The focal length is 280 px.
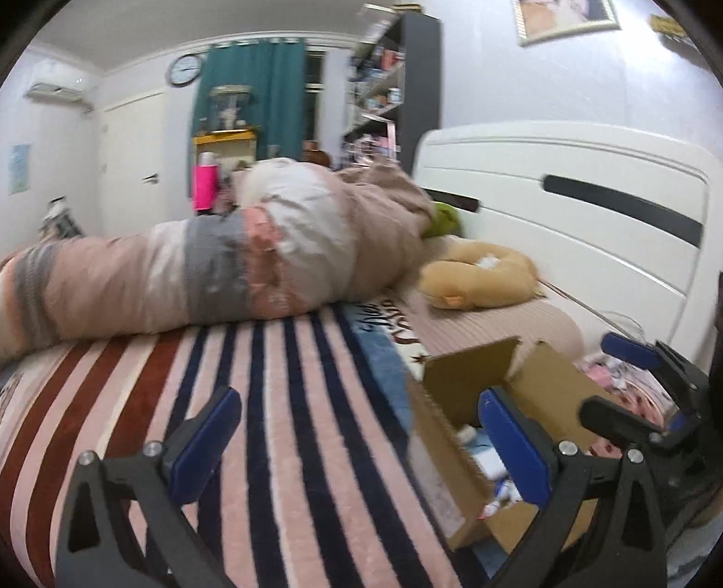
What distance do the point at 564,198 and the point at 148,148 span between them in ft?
11.279

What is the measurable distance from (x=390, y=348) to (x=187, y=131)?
3.046 meters

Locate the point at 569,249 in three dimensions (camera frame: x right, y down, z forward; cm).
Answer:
(56.9, -12.9, 61.2)

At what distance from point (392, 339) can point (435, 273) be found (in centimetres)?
17.0

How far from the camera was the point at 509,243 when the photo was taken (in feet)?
2.744

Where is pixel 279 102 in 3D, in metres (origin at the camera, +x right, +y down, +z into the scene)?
(-0.817, -1.933, 2.278)

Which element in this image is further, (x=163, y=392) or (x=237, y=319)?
(x=237, y=319)

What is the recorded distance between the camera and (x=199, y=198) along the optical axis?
217.8cm

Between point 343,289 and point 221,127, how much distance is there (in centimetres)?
254.0

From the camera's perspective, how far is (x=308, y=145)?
103.72 inches

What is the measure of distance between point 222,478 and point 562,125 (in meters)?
1.114

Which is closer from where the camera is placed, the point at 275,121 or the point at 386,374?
the point at 386,374

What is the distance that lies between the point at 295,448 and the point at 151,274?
47.3 centimetres

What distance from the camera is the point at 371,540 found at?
0.716 ft

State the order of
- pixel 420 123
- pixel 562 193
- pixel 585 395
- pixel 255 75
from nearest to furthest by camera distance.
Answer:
1. pixel 585 395
2. pixel 562 193
3. pixel 420 123
4. pixel 255 75

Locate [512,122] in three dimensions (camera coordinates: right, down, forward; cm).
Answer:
(53.4, -61.6, 76.1)

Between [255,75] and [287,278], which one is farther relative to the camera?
[255,75]

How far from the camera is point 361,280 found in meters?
0.703

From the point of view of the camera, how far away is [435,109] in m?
1.349

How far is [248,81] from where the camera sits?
2.070 metres

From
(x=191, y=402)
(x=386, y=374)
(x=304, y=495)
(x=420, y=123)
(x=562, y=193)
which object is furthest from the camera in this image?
(x=420, y=123)

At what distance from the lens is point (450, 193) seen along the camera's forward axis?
1.150 metres

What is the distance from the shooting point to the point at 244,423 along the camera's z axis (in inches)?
14.40
